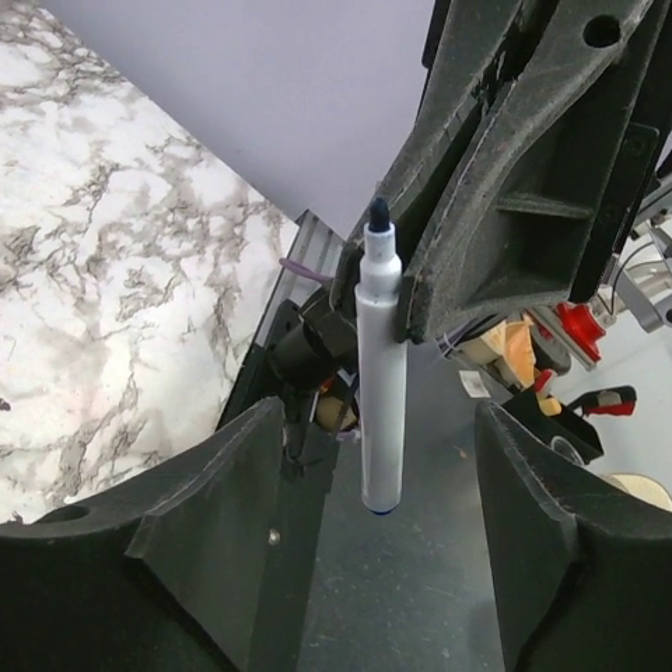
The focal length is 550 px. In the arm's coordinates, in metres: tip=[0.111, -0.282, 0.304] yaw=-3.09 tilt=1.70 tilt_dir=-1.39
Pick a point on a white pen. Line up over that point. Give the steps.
White pen: pixel (381, 356)
Spot straight below the gripper: (378, 412)
Error right in the picture ≈ -0.029 m
Error up in the picture ≈ -0.028 m, ignoring height (the point only appears above the landing spot because of the viewpoint)
Picture right, in the arm's axes = (cos(yaw), sin(yaw)) = (cos(-3.09), sin(-3.09)) = (-0.999, -0.052)
Picture up, in the arm's axes = (-sin(yaw), cos(yaw)) = (0.052, -0.999)
Move = error right × picture right + error up × picture up = -0.029 × (-0.999, -0.052) + (-0.028) × (0.052, -0.999) = (0.028, 0.029) m
New position = tip + move = (0.111, -0.282) + (0.028, 0.029) = (0.139, -0.253) m
Distance to move = √(0.028² + 0.029²) = 0.040 m
Lined up before the move (within 0.02 m)? 0.040 ≥ 0.02, so no
